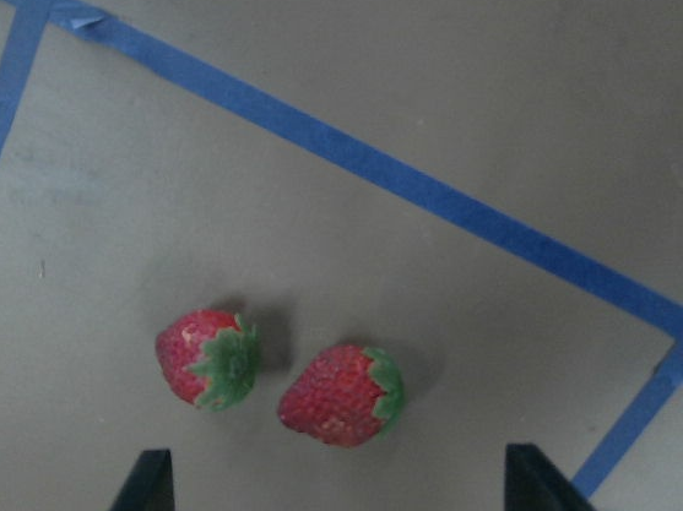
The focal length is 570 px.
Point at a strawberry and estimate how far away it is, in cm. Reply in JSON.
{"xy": [207, 353], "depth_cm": 16.9}
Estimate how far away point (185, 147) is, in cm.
18.1
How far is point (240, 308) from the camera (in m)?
0.194
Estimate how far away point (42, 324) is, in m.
0.202
